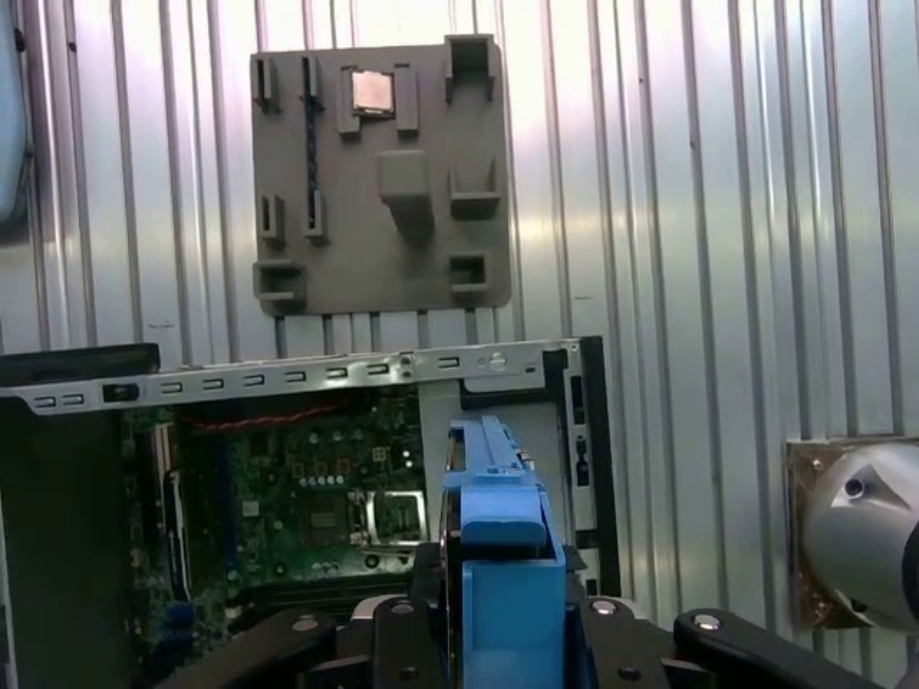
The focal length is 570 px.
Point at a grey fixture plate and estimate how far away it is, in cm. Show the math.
Position in the image: (378, 237)
Endpoints: (372, 50), (383, 311)
Apparent size = sqrt((383 - 372)**2 + (311 - 50)**2) = 261 px
Actual size ~ 21.6 cm
Depth = focal length * actual size / apparent size = 570 * 21.6 / 261 = 47.2 cm
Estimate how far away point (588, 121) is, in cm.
47.9
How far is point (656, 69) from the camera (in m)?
0.479
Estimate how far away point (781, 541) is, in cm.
48.3
